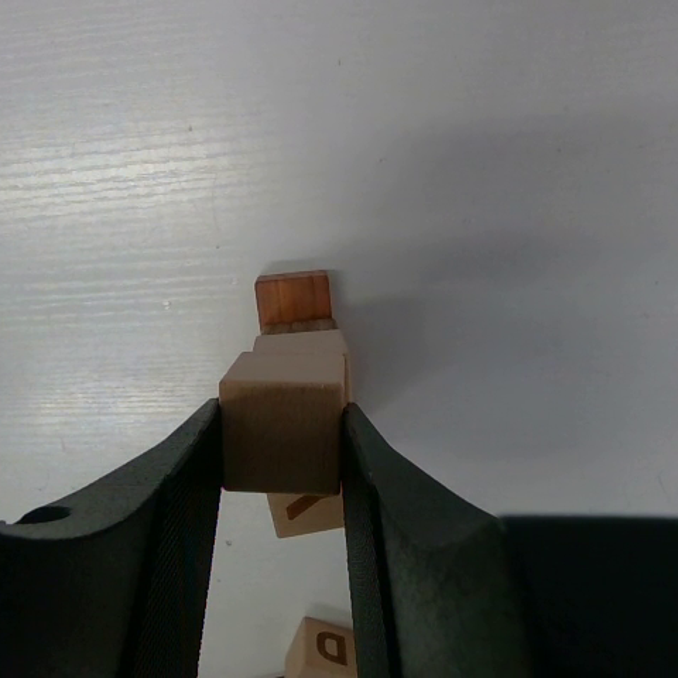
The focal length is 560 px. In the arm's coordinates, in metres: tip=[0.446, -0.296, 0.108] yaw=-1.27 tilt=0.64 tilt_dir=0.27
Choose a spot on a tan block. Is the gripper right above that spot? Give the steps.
Tan block: pixel (283, 399)
Spot straight below the gripper: (282, 408)
Error right in the image ≈ 0.001 m
Error up in the image ≈ 0.005 m
Image right, in the arm's axes = (cos(yaw), sin(yaw)) = (cos(-1.27), sin(-1.27)) = (0.296, -0.955)
Image up, in the arm's axes = (-sin(yaw), cos(yaw)) = (0.955, 0.296)
Move = error right × image right + error up × image up = 0.001 × (0.296, -0.955) + 0.005 × (0.955, 0.296) = (0.005, 0.001) m
Target = tip + move = (0.446, -0.296) + (0.005, 0.001) = (0.451, -0.295) m
Distance to move = √(0.005² + 0.001²) = 0.005 m
Lined up (within 0.02 m)? 0.005 < 0.02, so yes
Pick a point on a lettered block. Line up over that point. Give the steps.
Lettered block: pixel (298, 514)
Spot straight below the gripper: (282, 408)
Error right in the image ≈ 0.005 m
Error up in the image ≈ -0.045 m
Image right, in the arm's axes = (cos(yaw), sin(yaw)) = (cos(-1.27), sin(-1.27)) = (0.296, -0.955)
Image up, in the arm's axes = (-sin(yaw), cos(yaw)) = (0.955, 0.296)
Move = error right × image right + error up × image up = 0.005 × (0.296, -0.955) + (-0.045) × (0.955, 0.296) = (-0.041, -0.018) m
Target = tip + move = (0.446, -0.296) + (-0.041, -0.018) = (0.405, -0.314) m
Distance to move = √((-0.041)² + (-0.018)²) = 0.045 m
Lined up before moving (within 0.02 m)? 0.045 ≥ 0.02, so no
